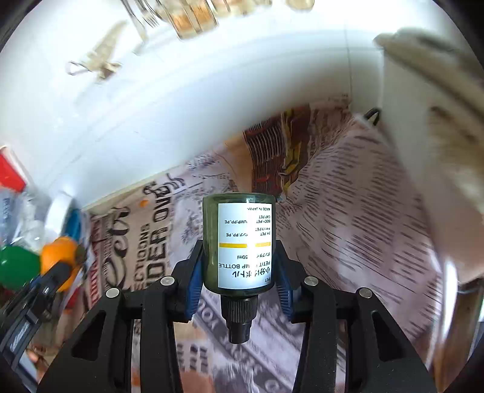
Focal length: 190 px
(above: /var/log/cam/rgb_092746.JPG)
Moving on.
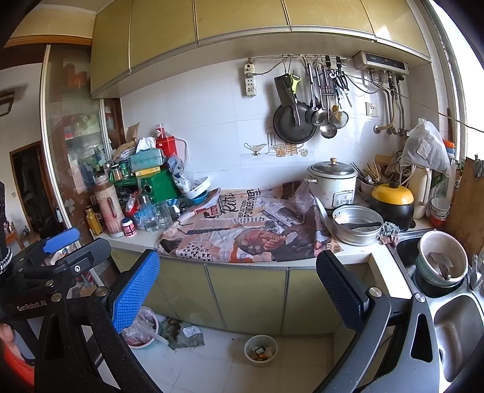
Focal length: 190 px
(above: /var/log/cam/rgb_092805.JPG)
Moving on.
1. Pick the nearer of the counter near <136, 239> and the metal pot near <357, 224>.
the metal pot
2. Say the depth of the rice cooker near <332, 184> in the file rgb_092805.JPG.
72.1 centimeters
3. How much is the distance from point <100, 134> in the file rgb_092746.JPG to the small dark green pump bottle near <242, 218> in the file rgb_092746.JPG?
34.4 centimeters
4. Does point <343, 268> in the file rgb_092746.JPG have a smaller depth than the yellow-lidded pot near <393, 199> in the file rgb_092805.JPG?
yes
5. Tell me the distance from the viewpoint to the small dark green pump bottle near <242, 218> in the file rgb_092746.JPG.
8.9 centimeters
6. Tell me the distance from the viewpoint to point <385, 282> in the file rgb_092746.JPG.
10.5 centimeters
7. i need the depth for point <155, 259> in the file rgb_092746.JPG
26.7 centimeters
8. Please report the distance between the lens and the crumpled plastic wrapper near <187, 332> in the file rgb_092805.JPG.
95.6 centimeters
